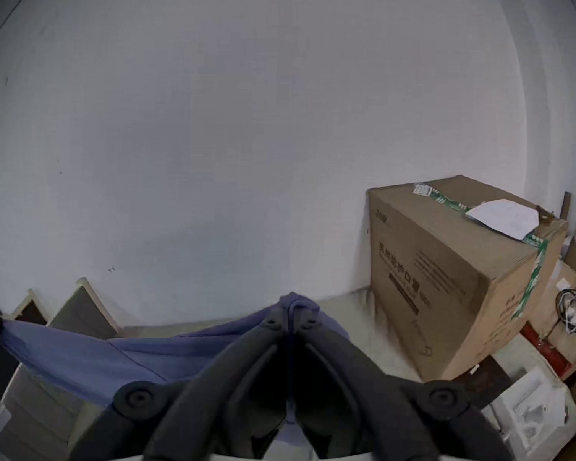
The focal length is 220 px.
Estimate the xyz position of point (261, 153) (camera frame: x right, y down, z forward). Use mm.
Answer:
(-91, -267, 714)

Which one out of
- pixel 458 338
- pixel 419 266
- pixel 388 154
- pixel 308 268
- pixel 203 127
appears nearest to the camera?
pixel 458 338

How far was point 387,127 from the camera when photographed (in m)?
0.709

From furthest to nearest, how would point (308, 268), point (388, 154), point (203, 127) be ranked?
1. point (308, 268)
2. point (388, 154)
3. point (203, 127)

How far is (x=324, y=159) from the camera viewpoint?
746 millimetres

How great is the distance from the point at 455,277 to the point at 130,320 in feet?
4.852

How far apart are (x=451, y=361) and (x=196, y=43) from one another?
1.243 metres

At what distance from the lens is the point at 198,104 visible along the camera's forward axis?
2.018 ft

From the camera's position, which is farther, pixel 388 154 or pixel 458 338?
pixel 388 154

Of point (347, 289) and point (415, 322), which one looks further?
point (347, 289)

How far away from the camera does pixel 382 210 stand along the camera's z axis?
730mm

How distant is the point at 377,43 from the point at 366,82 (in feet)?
0.606

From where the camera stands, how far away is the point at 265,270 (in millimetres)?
915

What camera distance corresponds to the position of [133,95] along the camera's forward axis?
0.556 meters

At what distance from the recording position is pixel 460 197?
61.6cm

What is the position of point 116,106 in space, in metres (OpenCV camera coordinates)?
(-0.652, -0.459, 0.557)

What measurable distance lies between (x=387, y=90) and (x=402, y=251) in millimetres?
589

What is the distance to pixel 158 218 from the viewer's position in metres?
0.765

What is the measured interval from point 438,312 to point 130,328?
146.1cm

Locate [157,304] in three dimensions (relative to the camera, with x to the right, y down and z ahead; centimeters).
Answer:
(-66.3, 38.5, 94.0)

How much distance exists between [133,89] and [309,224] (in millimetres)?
871

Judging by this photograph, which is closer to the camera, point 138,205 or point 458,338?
point 458,338

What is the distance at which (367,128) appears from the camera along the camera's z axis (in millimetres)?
708
